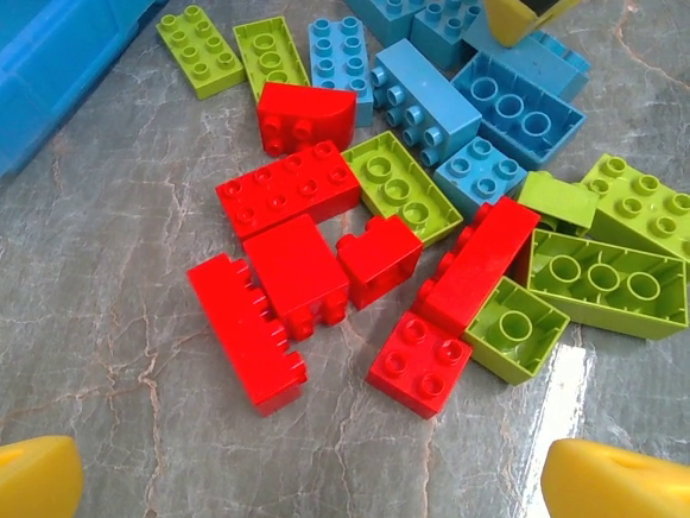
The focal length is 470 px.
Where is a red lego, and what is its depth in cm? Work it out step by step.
Location: (379, 258)
Edges: (348, 275), (413, 233)
Span in the image = √((413 − 348)² + (275 − 233)²) = 77 px
Actual span ≈ 3.3 cm
Distance = focal length × actual span / span in the image = 470 × 3.3 / 77 = 20.1 cm
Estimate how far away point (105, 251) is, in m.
0.236
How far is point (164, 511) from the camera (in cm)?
18.6
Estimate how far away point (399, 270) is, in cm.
20.6
